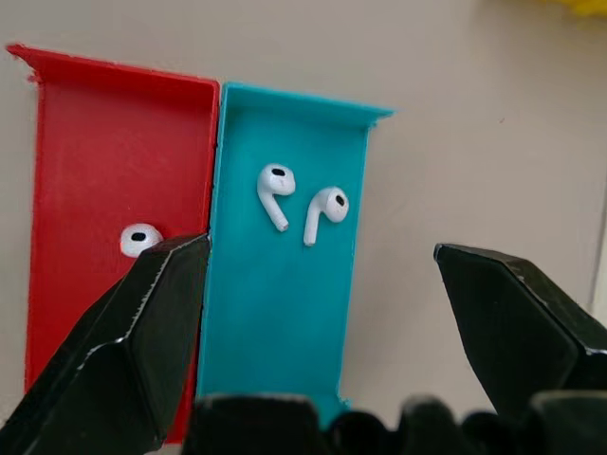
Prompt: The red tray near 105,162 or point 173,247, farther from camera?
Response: The more distant is the red tray near 105,162.

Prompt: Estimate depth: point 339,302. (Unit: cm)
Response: It's about 18.5 cm away.

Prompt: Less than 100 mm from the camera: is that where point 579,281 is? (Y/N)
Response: N

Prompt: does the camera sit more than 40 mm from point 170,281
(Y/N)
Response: Y

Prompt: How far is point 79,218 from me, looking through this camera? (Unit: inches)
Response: Depth: 6.2 in.

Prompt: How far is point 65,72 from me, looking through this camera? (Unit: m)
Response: I'd say 0.141 m.

